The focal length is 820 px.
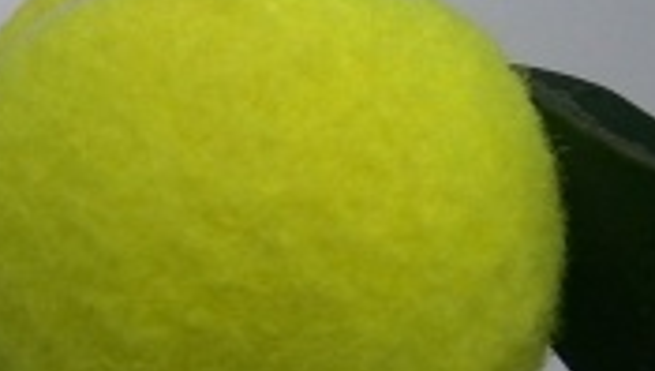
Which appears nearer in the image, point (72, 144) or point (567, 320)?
point (72, 144)

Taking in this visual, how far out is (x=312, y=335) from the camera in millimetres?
74

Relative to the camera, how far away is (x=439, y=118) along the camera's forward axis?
0.080m

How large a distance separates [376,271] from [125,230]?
0.075ft

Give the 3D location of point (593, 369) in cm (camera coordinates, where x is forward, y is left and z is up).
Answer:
(9.8, -2.9, -2.1)

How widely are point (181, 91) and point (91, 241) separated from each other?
1.6 cm

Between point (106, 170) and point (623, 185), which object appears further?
point (623, 185)

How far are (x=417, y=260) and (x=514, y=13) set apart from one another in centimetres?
32.4

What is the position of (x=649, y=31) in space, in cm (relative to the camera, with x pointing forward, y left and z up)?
(39.3, -13.9, 6.8)

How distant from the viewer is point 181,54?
7.5cm

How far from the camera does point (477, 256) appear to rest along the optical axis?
80 mm

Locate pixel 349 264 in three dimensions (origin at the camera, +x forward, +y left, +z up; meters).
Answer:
(0.074, -0.002, -0.007)

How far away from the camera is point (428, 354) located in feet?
0.255

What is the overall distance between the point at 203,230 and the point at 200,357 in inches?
0.46

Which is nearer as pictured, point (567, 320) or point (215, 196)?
point (215, 196)

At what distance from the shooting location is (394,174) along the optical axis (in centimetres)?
7.6

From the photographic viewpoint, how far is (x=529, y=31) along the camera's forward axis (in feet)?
1.235

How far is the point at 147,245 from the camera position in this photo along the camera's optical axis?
71 millimetres

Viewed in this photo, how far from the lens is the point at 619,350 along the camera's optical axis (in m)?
0.093

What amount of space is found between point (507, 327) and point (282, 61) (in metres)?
0.034

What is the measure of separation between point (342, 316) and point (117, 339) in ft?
0.067
